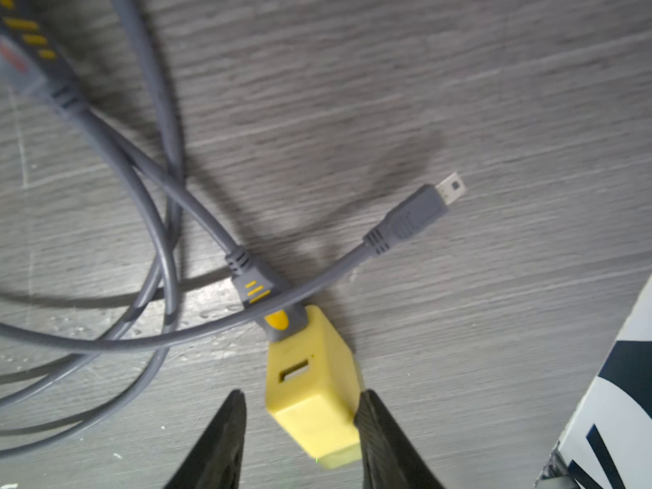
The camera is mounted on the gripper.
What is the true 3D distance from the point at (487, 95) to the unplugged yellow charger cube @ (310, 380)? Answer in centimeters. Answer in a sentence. Measured in 3D, the distance from the point at (487, 95) to the unplugged yellow charger cube @ (310, 380) is 9.7cm.
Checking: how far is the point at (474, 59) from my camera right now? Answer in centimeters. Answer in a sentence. The distance from the camera to the point at (474, 59) is 8.0cm.
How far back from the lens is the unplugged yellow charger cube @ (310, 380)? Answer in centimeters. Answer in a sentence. Seen from the camera, the unplugged yellow charger cube @ (310, 380) lies at a depth of 8.5cm.
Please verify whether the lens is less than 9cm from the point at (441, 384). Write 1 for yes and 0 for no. 0
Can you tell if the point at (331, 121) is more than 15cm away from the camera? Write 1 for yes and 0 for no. 0
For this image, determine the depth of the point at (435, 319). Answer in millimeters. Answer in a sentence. The point at (435, 319) appears at a camera distance of 129mm.
